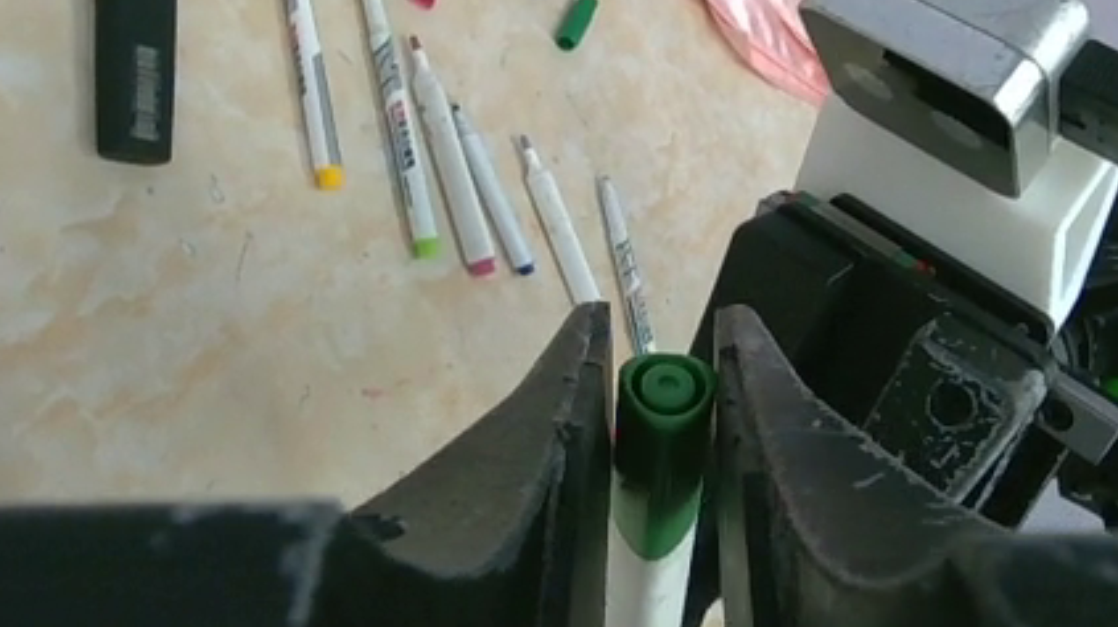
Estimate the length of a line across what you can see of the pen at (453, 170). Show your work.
Actual span ≈ 11.1 cm
Endpoints: (413, 37), (484, 273)
Apparent span = √((484 - 413)² + (273 - 37)²) = 246 px
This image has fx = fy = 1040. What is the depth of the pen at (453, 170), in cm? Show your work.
Distance = focal length × actual span / apparent span = 1040 × 11.1 / 246 = 46.9 cm
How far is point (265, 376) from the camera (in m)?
0.369
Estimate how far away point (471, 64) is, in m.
0.502
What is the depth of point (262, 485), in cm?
35.7
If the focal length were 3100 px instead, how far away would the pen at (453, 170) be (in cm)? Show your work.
Distance = focal length × actual span / apparent span = 3100 × 11.1 / 246 = 139.9 cm
